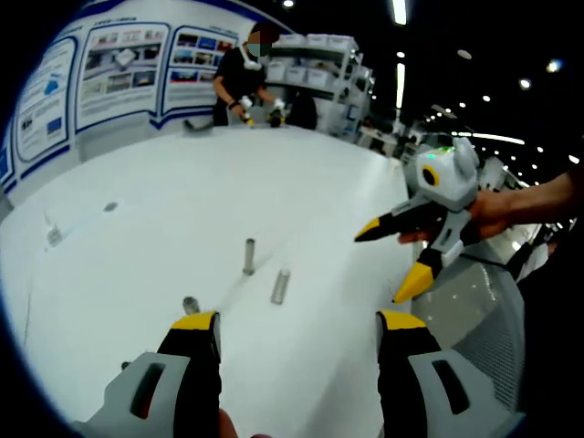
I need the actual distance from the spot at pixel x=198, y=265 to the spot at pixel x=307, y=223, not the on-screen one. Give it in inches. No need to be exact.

9 inches

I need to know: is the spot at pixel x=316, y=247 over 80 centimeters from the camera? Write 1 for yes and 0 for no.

0

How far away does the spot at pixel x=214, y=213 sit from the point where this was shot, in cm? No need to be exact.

35 centimeters

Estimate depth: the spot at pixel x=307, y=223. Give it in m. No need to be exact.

0.39 meters

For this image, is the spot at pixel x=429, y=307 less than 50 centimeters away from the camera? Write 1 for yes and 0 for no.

1

